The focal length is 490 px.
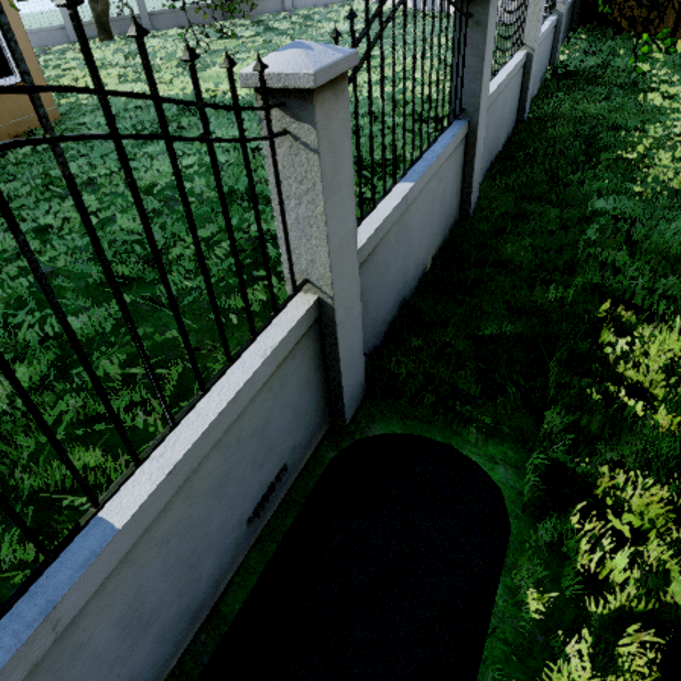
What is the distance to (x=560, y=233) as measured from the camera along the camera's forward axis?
5741mm

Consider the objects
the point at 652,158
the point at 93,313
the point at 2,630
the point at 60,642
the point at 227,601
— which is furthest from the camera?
the point at 652,158

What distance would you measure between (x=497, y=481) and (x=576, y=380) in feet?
3.58

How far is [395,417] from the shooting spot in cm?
386

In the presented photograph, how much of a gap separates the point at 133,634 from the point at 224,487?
75 centimetres

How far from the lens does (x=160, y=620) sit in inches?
93.7

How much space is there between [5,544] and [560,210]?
6319 mm

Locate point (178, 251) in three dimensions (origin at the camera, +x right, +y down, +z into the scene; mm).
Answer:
(-1935, -1066, 5593)

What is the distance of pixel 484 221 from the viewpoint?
627 cm

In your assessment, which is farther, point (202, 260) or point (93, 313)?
point (93, 313)

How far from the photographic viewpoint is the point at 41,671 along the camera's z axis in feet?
5.80

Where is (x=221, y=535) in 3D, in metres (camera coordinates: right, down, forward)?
(-0.67, 1.07, 2.72)

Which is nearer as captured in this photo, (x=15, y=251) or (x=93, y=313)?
(x=93, y=313)

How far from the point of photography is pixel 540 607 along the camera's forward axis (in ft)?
8.64

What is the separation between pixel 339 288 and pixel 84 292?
3.81 metres

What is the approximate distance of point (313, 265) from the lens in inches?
115

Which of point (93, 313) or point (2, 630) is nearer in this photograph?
point (2, 630)

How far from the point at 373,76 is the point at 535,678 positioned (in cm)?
1231

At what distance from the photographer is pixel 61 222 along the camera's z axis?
6730 mm

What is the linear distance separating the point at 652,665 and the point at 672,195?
5467mm

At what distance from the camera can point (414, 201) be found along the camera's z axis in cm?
445

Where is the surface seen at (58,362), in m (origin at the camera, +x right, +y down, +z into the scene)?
(-2.73, 0.20, 4.53)

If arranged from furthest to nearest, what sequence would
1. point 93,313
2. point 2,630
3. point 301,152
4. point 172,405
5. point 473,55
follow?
point 473,55, point 93,313, point 172,405, point 301,152, point 2,630
